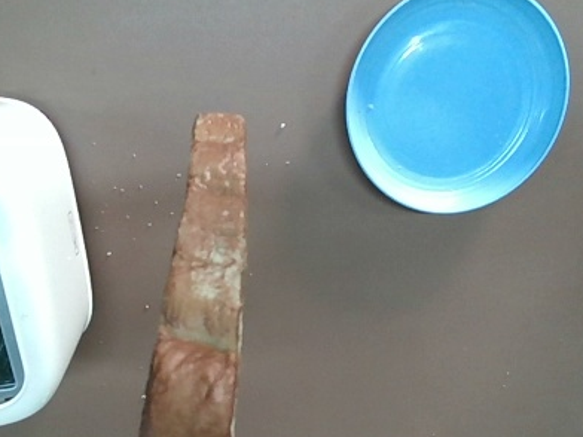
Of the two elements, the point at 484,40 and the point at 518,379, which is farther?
the point at 518,379

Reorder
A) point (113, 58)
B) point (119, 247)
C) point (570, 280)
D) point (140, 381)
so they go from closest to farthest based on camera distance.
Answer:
point (113, 58) < point (119, 247) < point (140, 381) < point (570, 280)

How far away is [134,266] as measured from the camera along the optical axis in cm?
53.4

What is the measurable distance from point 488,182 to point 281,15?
0.241 meters

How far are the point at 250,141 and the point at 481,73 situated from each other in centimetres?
21.2

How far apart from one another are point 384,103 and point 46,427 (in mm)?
461

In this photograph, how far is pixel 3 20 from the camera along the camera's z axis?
18.31 inches

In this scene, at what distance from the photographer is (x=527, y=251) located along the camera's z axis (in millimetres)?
604

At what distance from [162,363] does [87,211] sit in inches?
17.34

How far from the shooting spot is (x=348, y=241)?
567 millimetres

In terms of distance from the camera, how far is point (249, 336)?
0.573m

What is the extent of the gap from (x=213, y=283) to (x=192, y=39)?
41.8cm

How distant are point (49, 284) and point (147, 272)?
159 mm

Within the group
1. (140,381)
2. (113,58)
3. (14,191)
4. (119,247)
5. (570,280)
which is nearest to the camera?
(14,191)

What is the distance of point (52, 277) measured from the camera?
392 mm

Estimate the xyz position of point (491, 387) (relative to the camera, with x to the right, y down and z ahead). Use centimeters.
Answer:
(21.6, 18.4, 63.8)

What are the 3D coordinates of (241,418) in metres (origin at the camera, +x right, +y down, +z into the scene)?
(-0.053, 0.212, 0.595)

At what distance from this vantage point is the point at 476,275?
60.0 cm

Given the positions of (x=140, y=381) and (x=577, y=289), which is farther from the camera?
(x=577, y=289)

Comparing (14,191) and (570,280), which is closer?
(14,191)

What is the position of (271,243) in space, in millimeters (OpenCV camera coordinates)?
(-20, 24, 553)

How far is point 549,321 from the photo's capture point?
0.629 metres

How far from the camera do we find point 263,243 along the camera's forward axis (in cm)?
55.2
